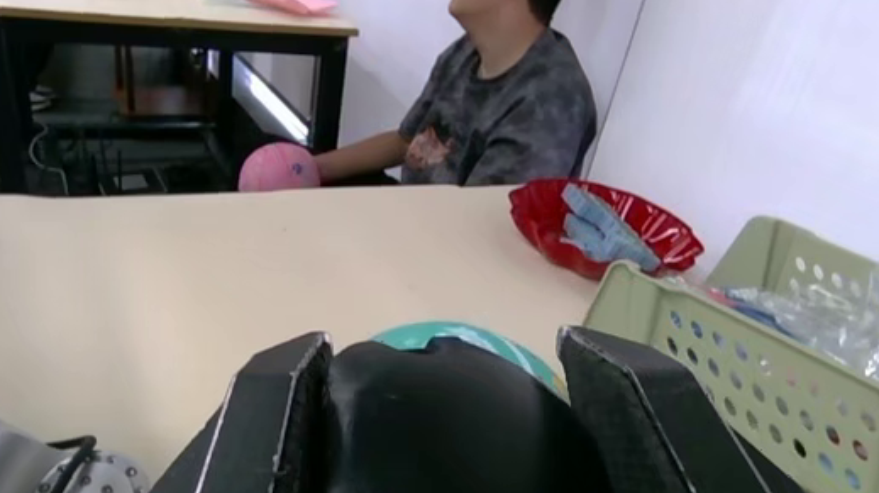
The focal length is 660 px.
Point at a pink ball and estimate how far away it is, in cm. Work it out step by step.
Position in the image: (281, 166)
Edges: (243, 169), (315, 164)
Size in the image = √((315 − 243)² + (169 − 164)²) = 72 px
Actual size ≈ 14.1 cm
Distance = focal length × actual size ÷ size in the image = 660 × 14.1 ÷ 72 = 129.2 cm
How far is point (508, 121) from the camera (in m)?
1.127
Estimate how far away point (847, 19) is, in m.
0.717
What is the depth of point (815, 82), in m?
0.751
